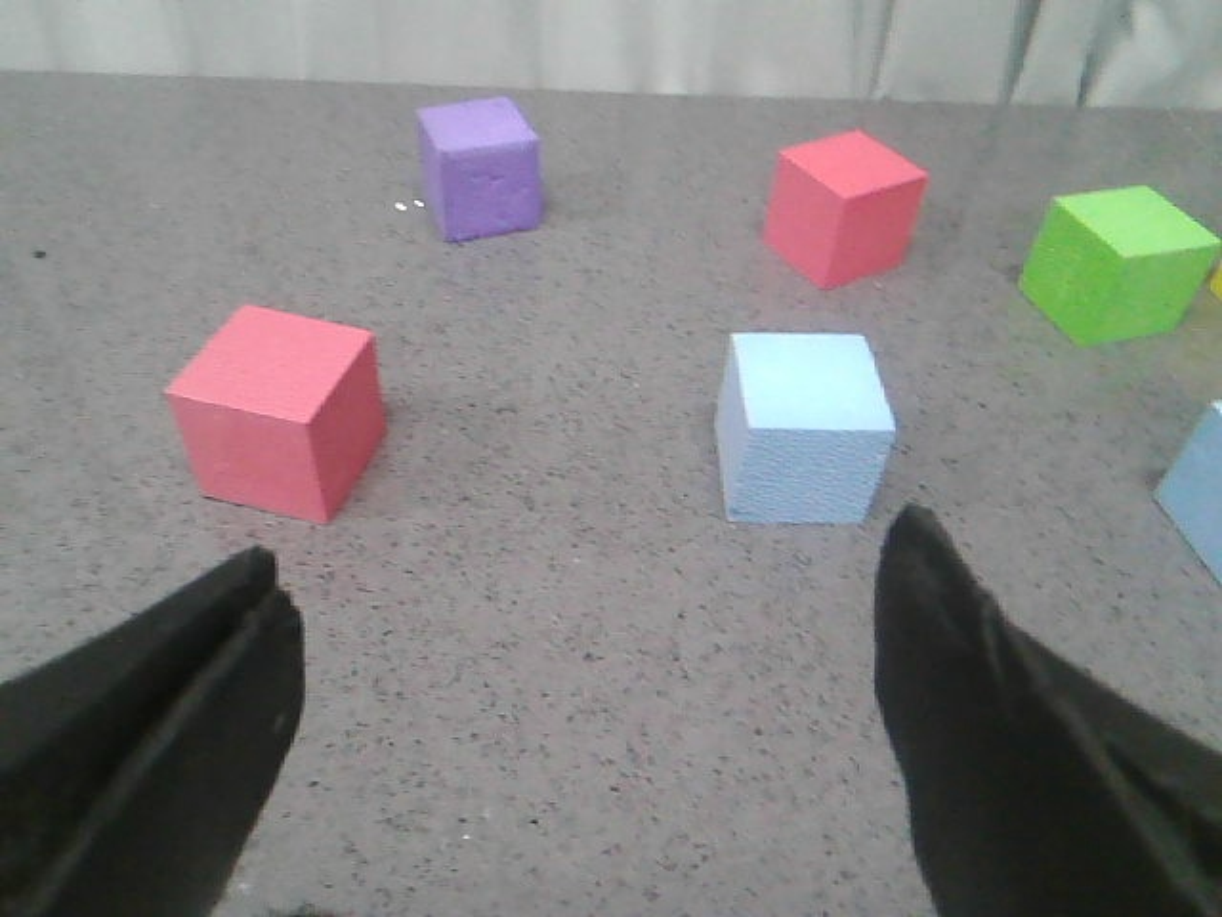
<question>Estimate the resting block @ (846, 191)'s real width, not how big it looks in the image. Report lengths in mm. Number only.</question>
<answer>83</answer>
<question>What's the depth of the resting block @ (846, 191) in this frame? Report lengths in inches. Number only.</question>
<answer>19.8</answer>
